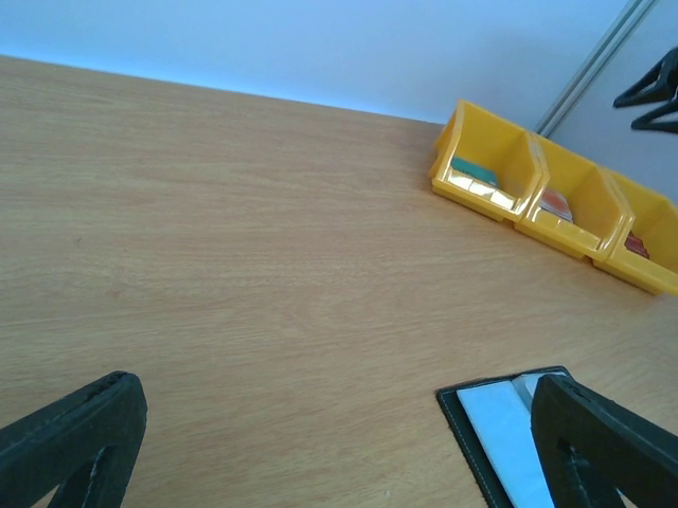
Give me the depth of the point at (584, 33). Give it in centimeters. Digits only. 73.4
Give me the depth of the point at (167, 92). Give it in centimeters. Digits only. 49.4
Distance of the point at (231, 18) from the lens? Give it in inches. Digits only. 20.1
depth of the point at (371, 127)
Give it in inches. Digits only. 24.4
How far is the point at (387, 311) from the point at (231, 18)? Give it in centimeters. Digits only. 41.2
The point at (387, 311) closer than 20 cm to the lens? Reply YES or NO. NO
